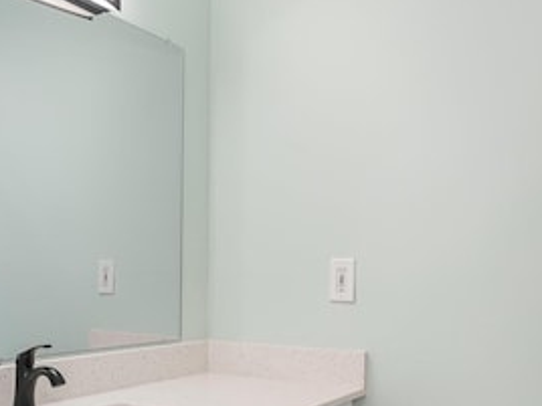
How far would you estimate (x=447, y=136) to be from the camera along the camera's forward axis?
1.53 meters

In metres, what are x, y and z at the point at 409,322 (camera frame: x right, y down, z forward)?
(0.38, 0.33, 1.53)

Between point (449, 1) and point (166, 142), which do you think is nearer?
point (449, 1)

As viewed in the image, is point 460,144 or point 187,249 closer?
point 460,144

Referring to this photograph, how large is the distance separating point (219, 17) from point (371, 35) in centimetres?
58

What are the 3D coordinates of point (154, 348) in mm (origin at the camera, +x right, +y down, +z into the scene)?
(-342, 438, 1709)

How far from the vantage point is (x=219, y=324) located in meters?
1.90

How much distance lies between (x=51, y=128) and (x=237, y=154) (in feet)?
1.90

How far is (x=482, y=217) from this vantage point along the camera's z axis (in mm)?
1456

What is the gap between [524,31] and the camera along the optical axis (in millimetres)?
1455

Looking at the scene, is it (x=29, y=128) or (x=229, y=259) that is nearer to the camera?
(x=29, y=128)

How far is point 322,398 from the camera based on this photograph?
4.68 ft

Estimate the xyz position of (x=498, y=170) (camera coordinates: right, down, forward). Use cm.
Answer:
(57, -7, 145)

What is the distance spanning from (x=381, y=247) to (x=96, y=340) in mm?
822

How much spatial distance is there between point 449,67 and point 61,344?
4.04 ft

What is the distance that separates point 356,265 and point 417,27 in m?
0.66

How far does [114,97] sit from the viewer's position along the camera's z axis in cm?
175

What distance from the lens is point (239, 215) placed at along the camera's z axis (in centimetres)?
190

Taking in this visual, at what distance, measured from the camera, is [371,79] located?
5.51 feet

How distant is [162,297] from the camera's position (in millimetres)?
1788

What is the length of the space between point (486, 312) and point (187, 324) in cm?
93
